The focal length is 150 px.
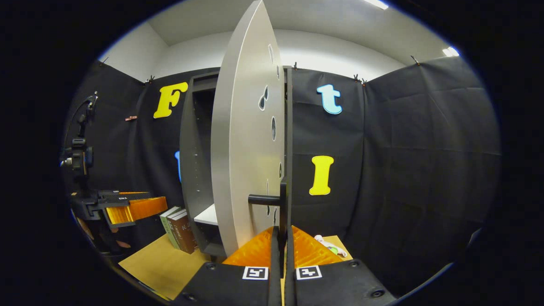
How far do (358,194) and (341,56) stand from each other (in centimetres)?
146.3

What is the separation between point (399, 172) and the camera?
671 mm

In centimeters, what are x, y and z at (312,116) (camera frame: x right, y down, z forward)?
(27.4, -28.7, 96.9)

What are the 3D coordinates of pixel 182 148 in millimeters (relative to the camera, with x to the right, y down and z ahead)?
(-310, -21, 445)

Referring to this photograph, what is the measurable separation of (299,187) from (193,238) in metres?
0.75

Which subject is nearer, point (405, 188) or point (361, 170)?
point (405, 188)

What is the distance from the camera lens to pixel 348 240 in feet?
3.05

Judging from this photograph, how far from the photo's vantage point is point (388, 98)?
76.1cm

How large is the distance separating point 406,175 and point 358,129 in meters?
0.54

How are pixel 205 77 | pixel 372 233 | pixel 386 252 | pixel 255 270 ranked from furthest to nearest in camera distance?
pixel 372 233 → pixel 386 252 → pixel 205 77 → pixel 255 270

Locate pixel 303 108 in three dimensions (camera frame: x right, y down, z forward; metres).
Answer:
(0.210, -0.347, 0.966)

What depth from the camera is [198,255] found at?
0.53m

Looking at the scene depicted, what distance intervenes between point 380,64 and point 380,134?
44.65 inches

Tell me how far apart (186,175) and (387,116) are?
4.028ft

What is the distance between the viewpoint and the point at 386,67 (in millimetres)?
1042

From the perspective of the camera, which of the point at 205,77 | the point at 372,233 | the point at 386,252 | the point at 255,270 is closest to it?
the point at 255,270

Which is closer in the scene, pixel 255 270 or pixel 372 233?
pixel 255 270

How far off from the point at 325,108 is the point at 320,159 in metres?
0.42

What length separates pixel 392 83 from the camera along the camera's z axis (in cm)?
71.1

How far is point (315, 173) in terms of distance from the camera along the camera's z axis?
0.96m

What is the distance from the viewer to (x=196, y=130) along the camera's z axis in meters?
0.51

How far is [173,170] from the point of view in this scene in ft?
2.71

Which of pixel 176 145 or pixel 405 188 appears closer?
pixel 405 188
